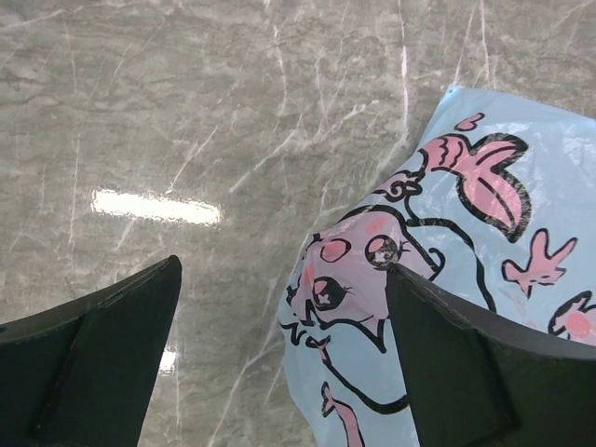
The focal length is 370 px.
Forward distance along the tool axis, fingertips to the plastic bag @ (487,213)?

71 millimeters.

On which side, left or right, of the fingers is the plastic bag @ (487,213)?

Right.

